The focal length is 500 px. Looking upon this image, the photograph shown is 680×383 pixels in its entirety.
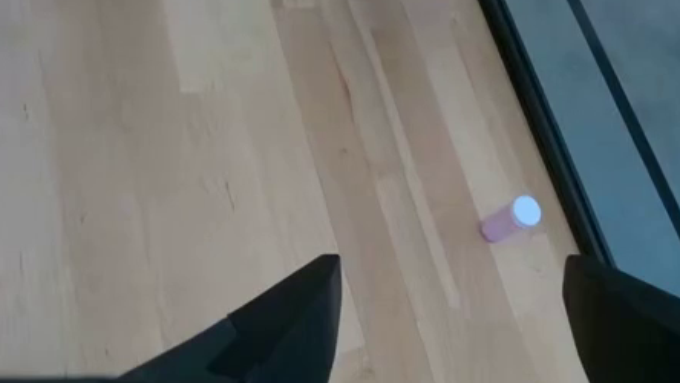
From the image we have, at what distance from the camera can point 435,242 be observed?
44.1 centimetres

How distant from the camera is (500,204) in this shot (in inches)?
18.60

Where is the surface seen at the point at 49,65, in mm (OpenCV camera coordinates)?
(-221, -97, 413)

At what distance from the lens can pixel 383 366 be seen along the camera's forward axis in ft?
1.283

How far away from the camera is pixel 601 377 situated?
0.086 metres

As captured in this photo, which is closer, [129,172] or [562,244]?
[129,172]

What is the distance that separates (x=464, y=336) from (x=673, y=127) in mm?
1858

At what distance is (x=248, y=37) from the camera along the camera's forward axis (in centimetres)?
46.7

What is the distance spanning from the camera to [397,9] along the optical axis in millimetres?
526

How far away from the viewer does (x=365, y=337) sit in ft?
1.298

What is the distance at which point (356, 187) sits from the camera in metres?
0.440

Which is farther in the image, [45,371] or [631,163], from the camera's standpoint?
[631,163]

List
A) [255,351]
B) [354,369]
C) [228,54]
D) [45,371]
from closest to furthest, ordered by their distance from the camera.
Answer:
[255,351]
[45,371]
[354,369]
[228,54]

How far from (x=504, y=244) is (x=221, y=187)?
0.259 m

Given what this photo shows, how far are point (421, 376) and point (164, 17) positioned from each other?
0.373 m

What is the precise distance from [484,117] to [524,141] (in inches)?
1.99

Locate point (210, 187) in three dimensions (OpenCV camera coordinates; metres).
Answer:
(-0.100, -0.003, 0.409)

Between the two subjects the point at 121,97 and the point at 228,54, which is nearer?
the point at 121,97

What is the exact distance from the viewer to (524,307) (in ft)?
1.443

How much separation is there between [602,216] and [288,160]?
4.740 feet

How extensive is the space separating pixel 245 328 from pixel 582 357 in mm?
65

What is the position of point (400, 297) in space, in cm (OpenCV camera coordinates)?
(5.2, 8.9, 41.4)

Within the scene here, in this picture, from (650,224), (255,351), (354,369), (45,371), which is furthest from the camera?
(650,224)
